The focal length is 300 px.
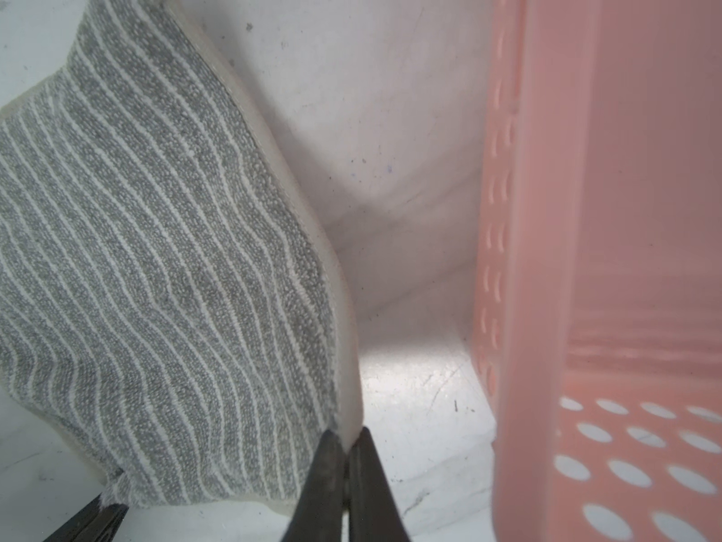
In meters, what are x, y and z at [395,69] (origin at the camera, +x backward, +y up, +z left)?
(-0.127, 0.079, -0.014)

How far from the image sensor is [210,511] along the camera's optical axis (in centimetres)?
16.0

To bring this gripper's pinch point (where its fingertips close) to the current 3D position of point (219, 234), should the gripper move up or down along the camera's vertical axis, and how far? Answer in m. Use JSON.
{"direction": "up", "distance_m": 0.065}

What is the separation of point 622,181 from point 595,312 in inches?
1.96

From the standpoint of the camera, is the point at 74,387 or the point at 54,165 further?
the point at 74,387

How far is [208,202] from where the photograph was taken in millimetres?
125

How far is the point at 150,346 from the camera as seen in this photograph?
143mm

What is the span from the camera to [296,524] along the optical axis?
60 millimetres

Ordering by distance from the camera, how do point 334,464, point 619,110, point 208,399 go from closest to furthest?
point 334,464, point 619,110, point 208,399

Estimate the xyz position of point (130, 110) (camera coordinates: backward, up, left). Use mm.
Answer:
(-122, 62, 96)

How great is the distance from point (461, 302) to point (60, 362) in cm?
21.1

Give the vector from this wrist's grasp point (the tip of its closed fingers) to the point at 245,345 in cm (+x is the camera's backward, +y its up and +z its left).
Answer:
(-4.2, 1.9, 5.0)

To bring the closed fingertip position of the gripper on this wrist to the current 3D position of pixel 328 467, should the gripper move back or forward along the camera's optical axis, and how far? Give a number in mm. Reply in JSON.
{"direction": "back", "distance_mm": 21}

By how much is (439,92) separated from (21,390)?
0.868 feet

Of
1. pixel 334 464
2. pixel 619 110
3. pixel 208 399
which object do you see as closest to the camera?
pixel 334 464

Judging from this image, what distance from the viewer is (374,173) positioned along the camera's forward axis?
0.134 meters

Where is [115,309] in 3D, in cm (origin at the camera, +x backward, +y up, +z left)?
(-14.0, -1.7, 11.7)

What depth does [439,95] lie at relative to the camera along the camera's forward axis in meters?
0.127

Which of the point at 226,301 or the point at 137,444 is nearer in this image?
the point at 226,301

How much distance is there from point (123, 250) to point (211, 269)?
4.2 cm

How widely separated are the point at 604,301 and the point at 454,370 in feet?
0.220

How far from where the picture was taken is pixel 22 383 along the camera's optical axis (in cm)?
16.4

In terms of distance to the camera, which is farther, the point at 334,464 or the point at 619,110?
the point at 619,110

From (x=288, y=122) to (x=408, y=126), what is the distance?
0.171 feet

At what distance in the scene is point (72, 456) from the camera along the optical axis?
0.565ft

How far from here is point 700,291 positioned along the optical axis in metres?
0.125

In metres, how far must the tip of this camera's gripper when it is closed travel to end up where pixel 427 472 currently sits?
0.080
